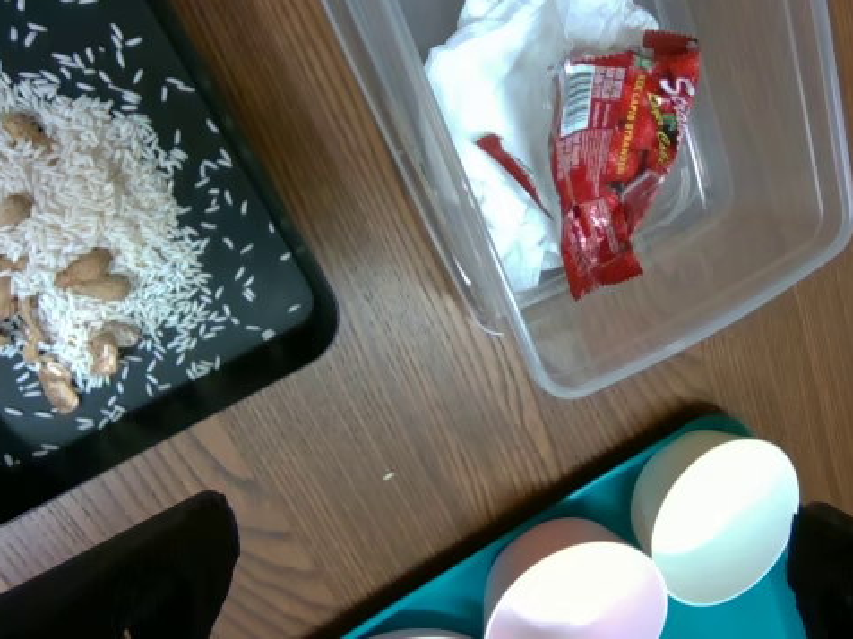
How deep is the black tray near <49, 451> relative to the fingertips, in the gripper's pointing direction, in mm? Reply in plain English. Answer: Measured along the approach axis, the fingertips are short of the black tray near <49, 451> by 148 millimetres.
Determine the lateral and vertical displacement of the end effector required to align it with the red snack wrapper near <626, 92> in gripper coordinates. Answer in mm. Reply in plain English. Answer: To line the gripper up with the red snack wrapper near <626, 92> in its own frame, it should move 52 millimetres to the right and 48 millimetres up.
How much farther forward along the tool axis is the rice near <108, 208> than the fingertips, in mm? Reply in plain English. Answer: To be level with the rice near <108, 208>, the gripper must still advance 179 millimetres.
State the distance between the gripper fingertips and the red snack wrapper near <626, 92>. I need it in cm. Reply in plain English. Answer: The gap from the gripper tips to the red snack wrapper near <626, 92> is around 23 centimetres.
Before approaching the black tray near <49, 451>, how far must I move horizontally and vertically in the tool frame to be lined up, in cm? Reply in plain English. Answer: The alignment correction needed for the black tray near <49, 451> in the end effector's frame is 22 centimetres to the left and 11 centimetres down.
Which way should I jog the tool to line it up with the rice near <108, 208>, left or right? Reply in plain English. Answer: To line up with the rice near <108, 208>, the gripper must shift left.
